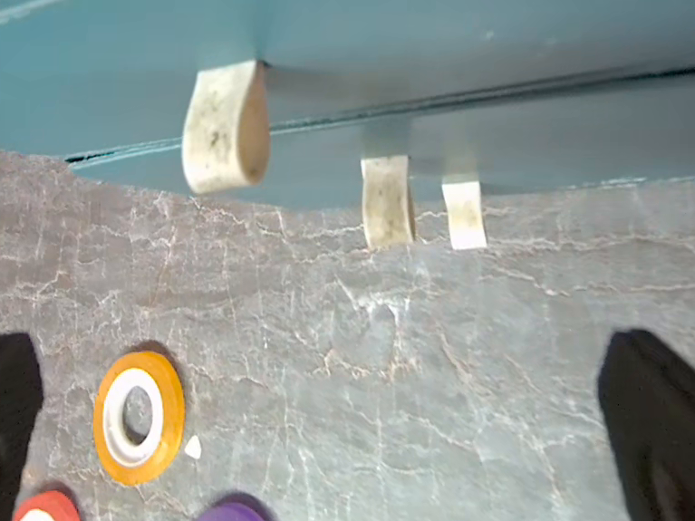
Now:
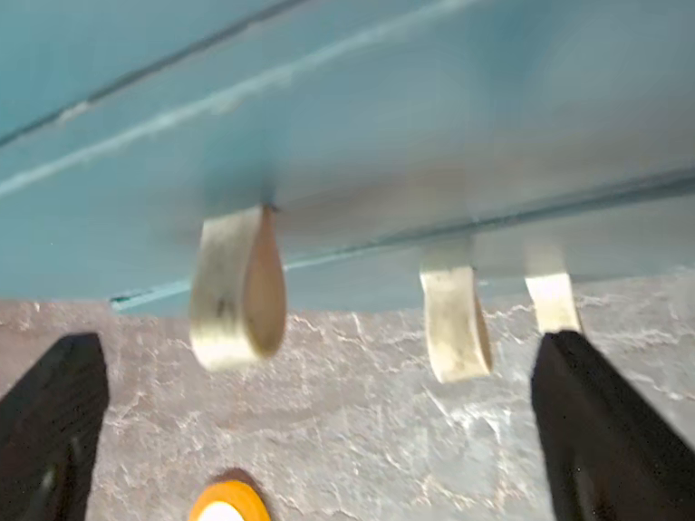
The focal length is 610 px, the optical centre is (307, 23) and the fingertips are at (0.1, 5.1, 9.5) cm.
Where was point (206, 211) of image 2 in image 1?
[203, 61]
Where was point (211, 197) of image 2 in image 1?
[214, 46]
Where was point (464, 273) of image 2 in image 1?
[400, 160]
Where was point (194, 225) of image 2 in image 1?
[189, 74]
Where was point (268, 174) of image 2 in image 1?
[266, 31]
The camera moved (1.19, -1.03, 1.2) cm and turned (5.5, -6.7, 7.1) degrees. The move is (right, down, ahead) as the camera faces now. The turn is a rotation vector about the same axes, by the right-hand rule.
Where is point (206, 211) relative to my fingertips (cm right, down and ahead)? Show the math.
In image 1: (203, 61)
Lens distortion: small, but non-square pixels can throw off triangulation
Depth by eye: about 9.4 cm
Right of the camera: about -1.6 cm
Down from the camera: about 2.7 cm
Offset = (right, down, depth) - fingertips = (-1.6, 2.7, 9.4) - (0.1, 5.1, 9.5) = (-1.7, -2.4, -0.1) cm
Between the fingers? no
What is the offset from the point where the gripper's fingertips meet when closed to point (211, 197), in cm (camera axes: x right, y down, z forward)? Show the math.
In image 1: (214, 46)
Lens distortion: small, but non-square pixels can throw off triangulation
Depth by eye: about 8.8 cm
Right of the camera: about -1.4 cm
Down from the camera: about 2.3 cm
Offset = (right, down, depth) - fingertips = (-1.4, 2.3, 8.8) - (0.1, 5.1, 9.5) = (-1.5, -2.8, -0.7) cm
Between the fingers? no
